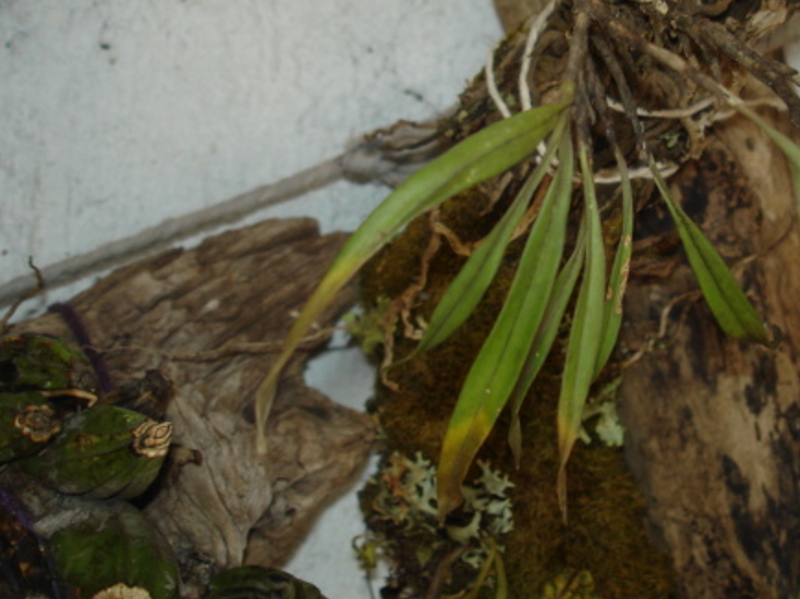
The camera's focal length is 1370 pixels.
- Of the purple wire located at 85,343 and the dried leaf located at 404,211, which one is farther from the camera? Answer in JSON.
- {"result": "purple wire"}
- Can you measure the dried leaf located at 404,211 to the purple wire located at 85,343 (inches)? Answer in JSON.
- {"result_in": 5.1}
